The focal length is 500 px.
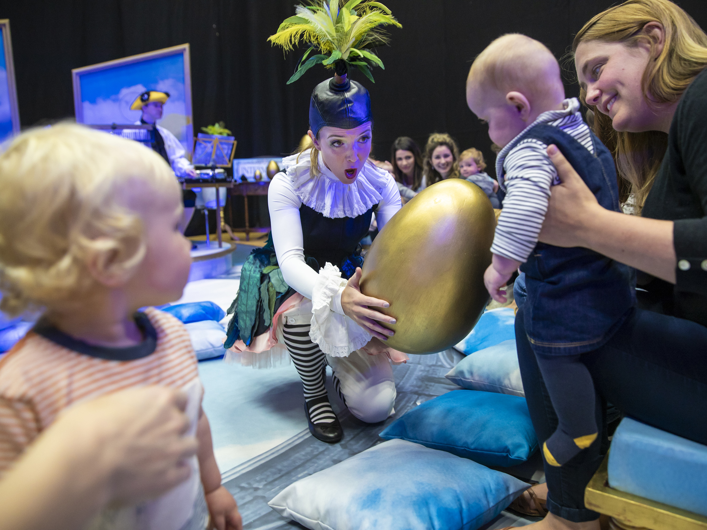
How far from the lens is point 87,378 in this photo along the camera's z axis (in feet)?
1.78

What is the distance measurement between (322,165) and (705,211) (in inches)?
44.3

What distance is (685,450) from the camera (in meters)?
0.79

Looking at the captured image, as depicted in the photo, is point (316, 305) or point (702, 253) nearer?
point (702, 253)

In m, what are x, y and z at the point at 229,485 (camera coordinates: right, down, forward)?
(-0.33, 0.59, 1.36)

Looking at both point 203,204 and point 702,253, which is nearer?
point 702,253

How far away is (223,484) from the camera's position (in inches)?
54.6

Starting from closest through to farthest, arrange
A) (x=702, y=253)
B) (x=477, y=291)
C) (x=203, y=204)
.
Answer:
(x=702, y=253)
(x=477, y=291)
(x=203, y=204)

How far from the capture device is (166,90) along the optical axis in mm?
7160

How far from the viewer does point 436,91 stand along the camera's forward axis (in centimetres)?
601

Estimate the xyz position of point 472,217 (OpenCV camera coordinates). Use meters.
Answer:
(0.27, -0.11, 1.13)

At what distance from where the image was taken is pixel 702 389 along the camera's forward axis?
0.80 m

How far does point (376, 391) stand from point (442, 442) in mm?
343

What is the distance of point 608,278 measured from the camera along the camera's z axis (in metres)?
0.89

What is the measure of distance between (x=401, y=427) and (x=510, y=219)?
2.79 feet

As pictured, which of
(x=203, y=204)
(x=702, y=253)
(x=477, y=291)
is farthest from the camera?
(x=203, y=204)

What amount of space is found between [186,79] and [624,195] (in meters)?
6.79

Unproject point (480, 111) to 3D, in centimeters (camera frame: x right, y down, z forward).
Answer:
(25, -31, 100)

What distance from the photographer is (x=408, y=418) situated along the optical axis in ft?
4.87

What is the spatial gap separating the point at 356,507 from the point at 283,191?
95 centimetres

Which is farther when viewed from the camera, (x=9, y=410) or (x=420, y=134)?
(x=420, y=134)

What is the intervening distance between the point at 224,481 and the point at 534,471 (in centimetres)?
84

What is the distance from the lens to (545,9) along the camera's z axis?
4.73m
